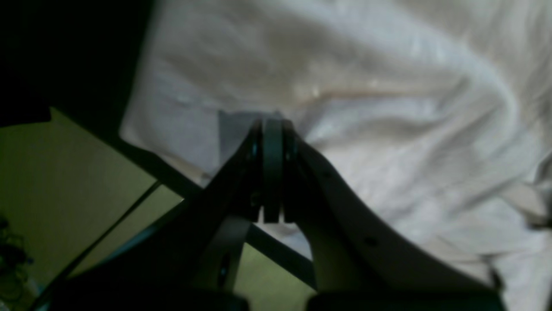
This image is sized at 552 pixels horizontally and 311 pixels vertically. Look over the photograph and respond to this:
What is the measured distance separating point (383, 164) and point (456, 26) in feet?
0.237

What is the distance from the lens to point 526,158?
11.5 centimetres

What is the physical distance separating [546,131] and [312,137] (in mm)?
111

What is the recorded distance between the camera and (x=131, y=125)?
15.0 cm

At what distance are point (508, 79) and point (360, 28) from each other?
73 mm

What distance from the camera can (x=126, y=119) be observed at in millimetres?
150

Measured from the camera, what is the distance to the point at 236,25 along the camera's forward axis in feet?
0.403

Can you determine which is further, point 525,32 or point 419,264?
point 525,32

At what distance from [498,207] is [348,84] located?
0.336 feet

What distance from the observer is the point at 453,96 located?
11.5cm

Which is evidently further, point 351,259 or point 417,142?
point 417,142

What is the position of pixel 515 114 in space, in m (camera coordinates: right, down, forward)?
(0.115, -0.020, 0.112)

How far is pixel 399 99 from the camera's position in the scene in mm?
120

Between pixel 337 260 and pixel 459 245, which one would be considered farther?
pixel 459 245

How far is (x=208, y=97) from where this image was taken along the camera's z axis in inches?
5.34

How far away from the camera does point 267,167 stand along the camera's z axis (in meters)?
0.090

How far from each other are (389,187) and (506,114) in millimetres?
64

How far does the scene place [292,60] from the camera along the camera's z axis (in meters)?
0.123

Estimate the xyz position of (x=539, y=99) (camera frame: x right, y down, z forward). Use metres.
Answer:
(0.124, -0.026, 0.109)

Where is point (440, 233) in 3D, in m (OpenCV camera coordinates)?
(0.092, 0.044, 0.132)

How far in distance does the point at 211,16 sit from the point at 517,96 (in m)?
0.156
